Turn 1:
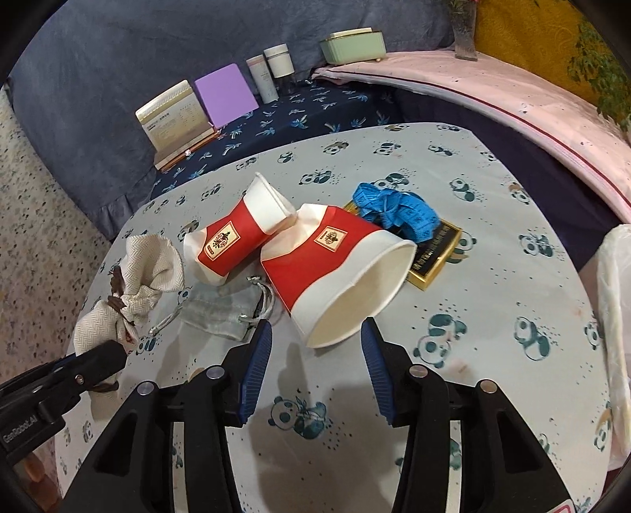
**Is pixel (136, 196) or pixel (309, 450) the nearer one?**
pixel (309, 450)

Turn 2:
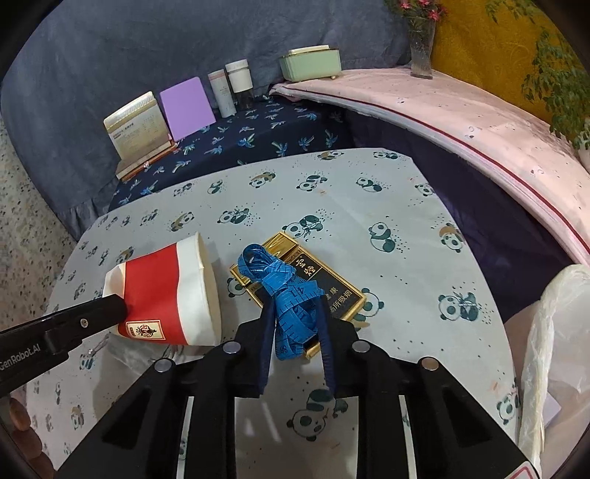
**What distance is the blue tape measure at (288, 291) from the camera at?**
around 11.8 cm

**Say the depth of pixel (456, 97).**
around 38.6 cm

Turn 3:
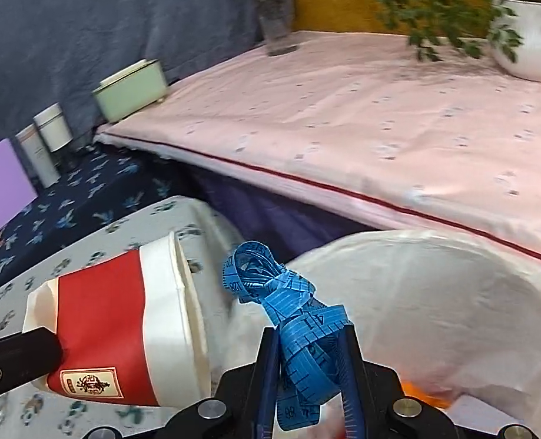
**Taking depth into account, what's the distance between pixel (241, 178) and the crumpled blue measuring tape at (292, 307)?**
around 33.6 cm

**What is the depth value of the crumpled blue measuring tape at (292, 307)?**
around 12.1 cm

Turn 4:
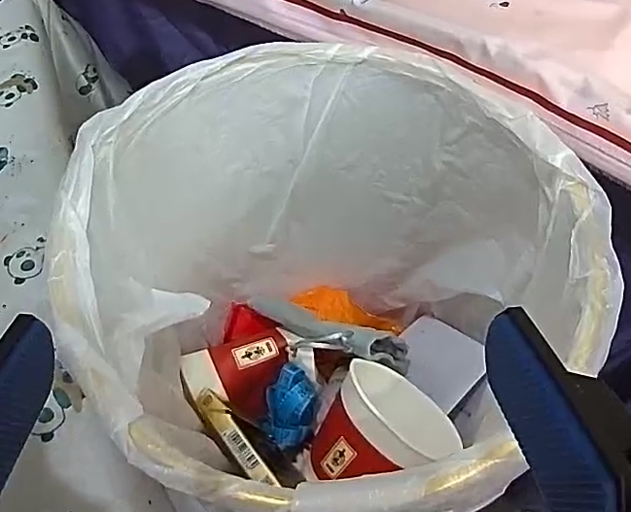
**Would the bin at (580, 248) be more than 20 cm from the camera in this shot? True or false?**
true

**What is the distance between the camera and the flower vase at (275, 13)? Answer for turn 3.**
around 96.8 cm

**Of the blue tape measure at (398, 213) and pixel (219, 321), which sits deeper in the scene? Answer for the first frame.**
pixel (219, 321)

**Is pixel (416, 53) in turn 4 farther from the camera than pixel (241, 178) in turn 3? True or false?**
false

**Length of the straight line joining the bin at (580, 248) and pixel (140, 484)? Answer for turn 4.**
around 19.8 cm

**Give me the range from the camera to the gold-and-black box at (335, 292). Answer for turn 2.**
around 14.8 cm

